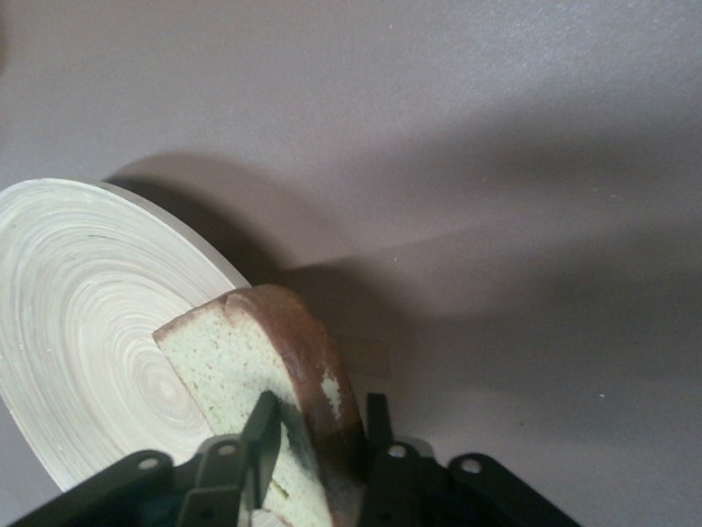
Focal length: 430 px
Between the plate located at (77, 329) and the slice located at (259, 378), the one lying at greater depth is the plate.
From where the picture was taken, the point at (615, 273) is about 0.153 m away.
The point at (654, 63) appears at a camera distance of 0.130 m.
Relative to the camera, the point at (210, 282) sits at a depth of 0.211 m.
